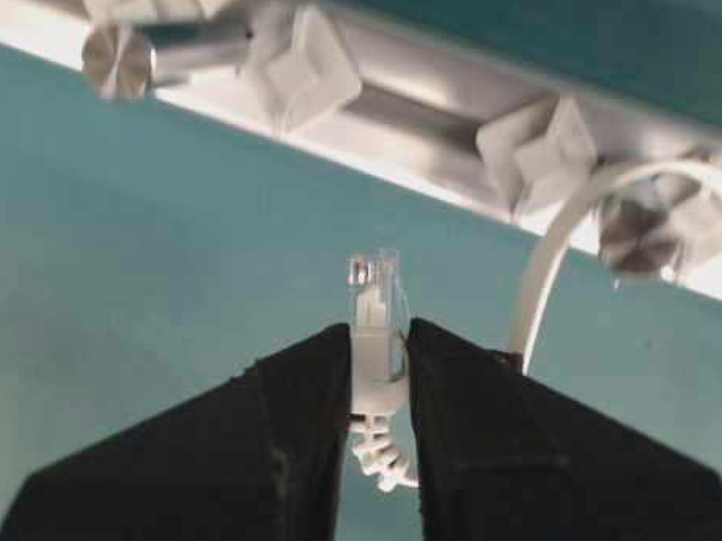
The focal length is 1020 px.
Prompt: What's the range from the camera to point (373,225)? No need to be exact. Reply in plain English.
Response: 24 centimetres, roughly.

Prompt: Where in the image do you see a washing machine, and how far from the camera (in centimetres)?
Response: I can't spot any washing machine.

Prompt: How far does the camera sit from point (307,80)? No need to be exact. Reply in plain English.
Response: Its depth is about 20 centimetres.

